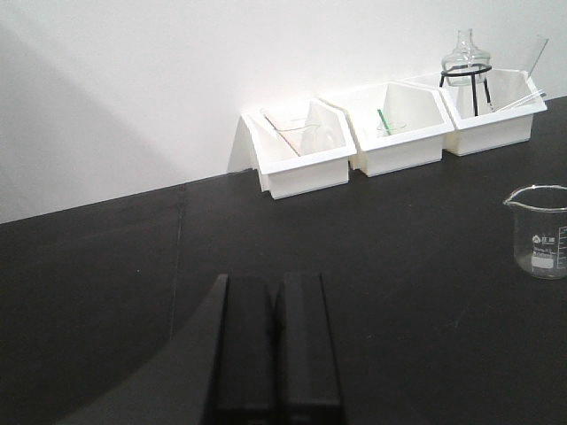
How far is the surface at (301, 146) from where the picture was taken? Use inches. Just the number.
31.2
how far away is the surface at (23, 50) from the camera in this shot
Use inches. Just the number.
29.5
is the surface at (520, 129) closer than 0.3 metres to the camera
No
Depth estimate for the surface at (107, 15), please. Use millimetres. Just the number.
754
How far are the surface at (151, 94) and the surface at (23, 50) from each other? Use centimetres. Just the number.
21.7
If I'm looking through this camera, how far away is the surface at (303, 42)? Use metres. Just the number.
0.825
